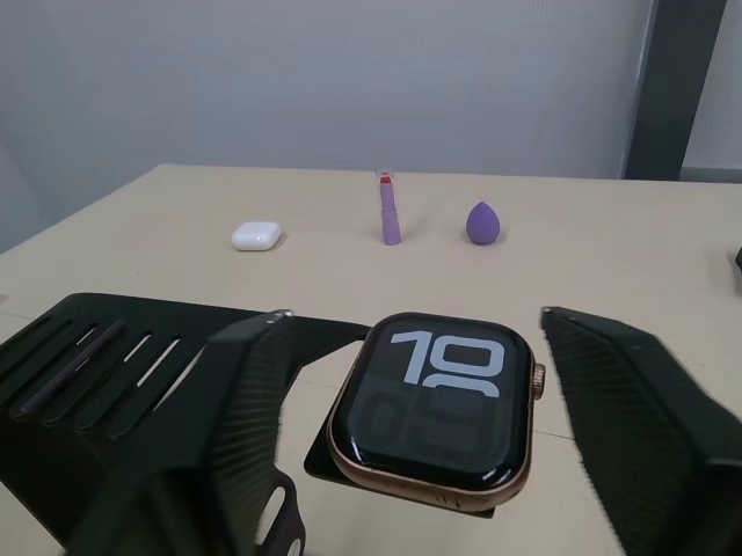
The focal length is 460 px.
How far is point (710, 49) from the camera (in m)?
0.60
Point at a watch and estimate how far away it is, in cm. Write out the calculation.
Location: (431, 419)
Edges: (340, 393), (531, 426)
Size in the image = √((531 - 340)² + (426 - 393)²) = 194 px
True size ≈ 3.8 cm
Depth = focal length · true size / size in the image = 460 · 3.8 / 194 = 9.0 cm
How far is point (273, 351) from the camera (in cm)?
9.6
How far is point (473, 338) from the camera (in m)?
0.10
